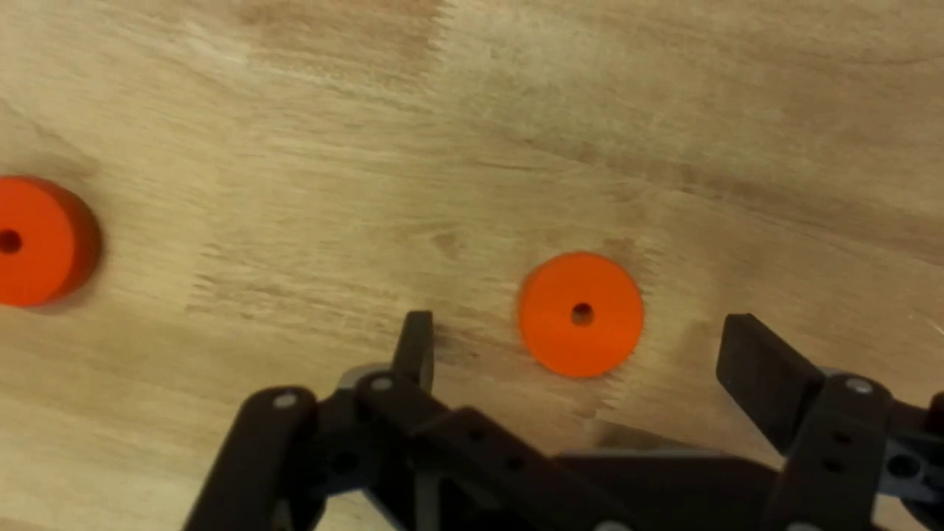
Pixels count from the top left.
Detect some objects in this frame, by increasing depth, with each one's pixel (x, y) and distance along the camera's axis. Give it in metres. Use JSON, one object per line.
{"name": "orange round disc", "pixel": [50, 245], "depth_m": 0.150}
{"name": "orange round disc", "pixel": [580, 314], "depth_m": 0.164}

